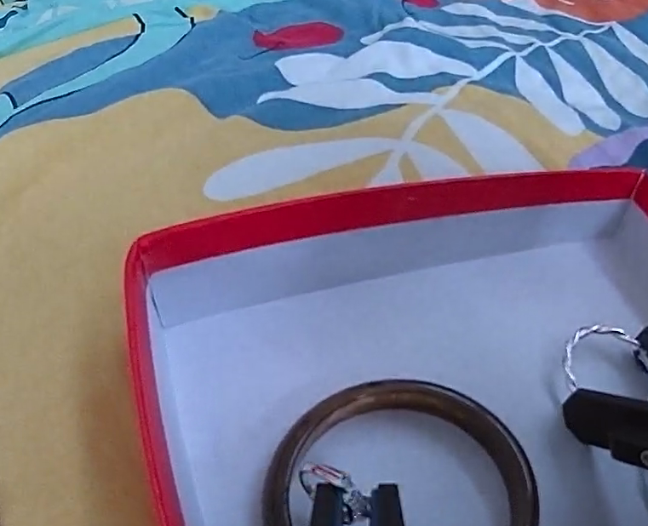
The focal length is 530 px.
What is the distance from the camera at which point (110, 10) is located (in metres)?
0.423

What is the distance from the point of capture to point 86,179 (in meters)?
0.227

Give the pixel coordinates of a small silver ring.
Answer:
(335, 483)

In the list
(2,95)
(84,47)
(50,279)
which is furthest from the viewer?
(84,47)

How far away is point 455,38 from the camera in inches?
13.31

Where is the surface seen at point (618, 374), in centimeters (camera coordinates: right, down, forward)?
(10.2, 3.5, 15.8)

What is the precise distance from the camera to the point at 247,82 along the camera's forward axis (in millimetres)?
285

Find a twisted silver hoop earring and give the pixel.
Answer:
[591,347]

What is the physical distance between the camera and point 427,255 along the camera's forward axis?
0.601ft

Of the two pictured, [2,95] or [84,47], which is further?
[84,47]

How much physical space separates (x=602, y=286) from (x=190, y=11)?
14.88 inches

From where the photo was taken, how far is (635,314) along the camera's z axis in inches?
6.99

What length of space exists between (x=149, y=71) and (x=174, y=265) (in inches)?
8.30

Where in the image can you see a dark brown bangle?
(514, 462)

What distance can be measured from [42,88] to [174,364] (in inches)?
10.43

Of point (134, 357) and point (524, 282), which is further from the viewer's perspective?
point (524, 282)

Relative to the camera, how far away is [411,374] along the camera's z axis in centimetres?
15.7

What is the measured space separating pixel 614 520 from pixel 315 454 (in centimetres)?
9.2

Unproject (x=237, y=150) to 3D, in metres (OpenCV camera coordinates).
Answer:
(-0.039, -0.053, 0.235)

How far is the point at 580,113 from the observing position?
11.02 inches
